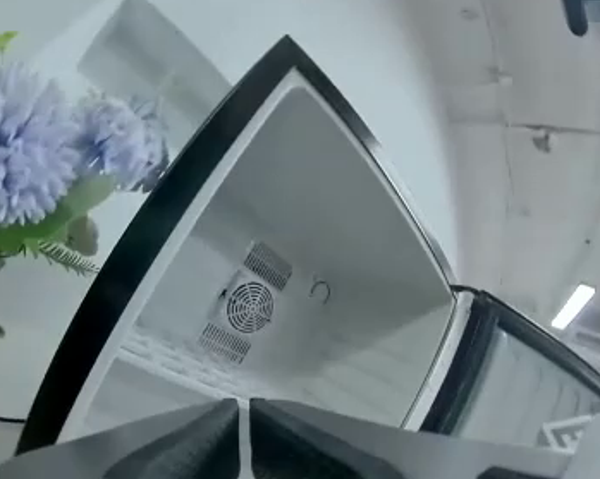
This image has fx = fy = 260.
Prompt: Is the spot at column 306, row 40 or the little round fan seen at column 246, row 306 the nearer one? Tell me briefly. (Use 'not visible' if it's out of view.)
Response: Pretty sure it's the little round fan seen at column 246, row 306.

